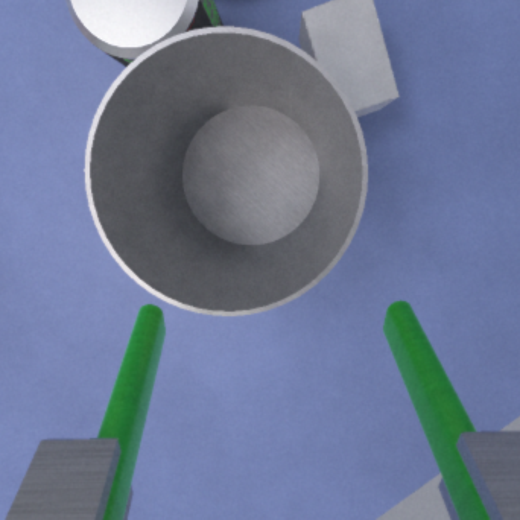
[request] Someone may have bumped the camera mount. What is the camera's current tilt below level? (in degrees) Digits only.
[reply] 78
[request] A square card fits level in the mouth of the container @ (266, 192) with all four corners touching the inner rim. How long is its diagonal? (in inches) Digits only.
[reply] 5
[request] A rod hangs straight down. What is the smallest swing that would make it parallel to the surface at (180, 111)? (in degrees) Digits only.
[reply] 2
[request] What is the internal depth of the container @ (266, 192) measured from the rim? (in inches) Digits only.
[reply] 6
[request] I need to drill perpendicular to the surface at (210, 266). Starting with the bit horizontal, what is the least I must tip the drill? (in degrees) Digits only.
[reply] 2
